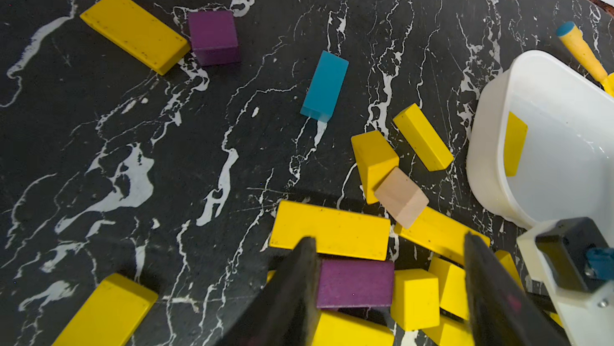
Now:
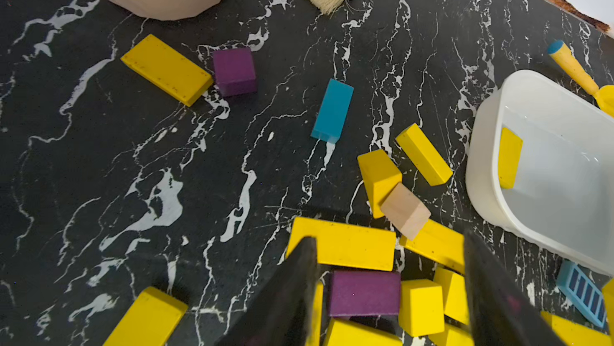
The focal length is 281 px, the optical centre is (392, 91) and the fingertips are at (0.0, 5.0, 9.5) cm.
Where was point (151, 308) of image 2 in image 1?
[114, 297]
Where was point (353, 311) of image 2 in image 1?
[343, 302]
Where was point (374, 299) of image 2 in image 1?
[365, 289]
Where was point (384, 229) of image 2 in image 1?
[377, 216]
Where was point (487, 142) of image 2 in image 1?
[492, 127]
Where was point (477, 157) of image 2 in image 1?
[480, 142]
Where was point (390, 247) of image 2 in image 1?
[384, 235]
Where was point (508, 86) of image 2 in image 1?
[517, 68]
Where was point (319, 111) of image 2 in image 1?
[310, 87]
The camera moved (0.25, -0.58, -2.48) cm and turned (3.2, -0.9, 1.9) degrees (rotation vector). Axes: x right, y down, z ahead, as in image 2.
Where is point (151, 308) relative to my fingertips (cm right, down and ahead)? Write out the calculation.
In image 1: (114, 297)
Lens distortion: small
Without the rotation = (114, 297) rotated by (-3.2, 0.9, -1.9) degrees = (118, 328)
Shift in x = 118 - 151 = -33 px
Pixels from centre = 118 - 392 = -274 px
Depth = (focal length * move right - pixels from centre * move ahead) / shift = (281 * 0.25 - (-274) * (-2.48)) / (-33) = (70.25 - 679.52) / (-33) = -609.27 / (-33) = 18.5 cm
Right of the camera ~ -15.9 cm
Down from the camera ~ 13.4 cm
Offset = (right, down, depth) - fingertips = (-15.9, 13.4, 18.5) - (0.0, 5.0, 9.5) = (-15.9, 8.4, 9.0) cm
If I closed now, would that point be between the fingertips? no
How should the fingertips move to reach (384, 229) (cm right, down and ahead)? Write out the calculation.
In image 1: (377, 216)
Lens distortion: small
Without the rotation = (377, 216) rotated by (-3.2, 0.9, -1.9) degrees = (386, 236)
Shift in y = 236 - 229 = 7 px, too small to triangulate
Depth ~ 25.0 cm
Right of the camera ~ -0.7 cm
Down from the camera ~ 11.5 cm
Offset = (right, down, depth) - fingertips = (-0.7, 11.5, 25.0) - (0.0, 5.0, 9.5) = (-0.7, 6.5, 15.5) cm
If I closed now, would that point be between the fingertips? no
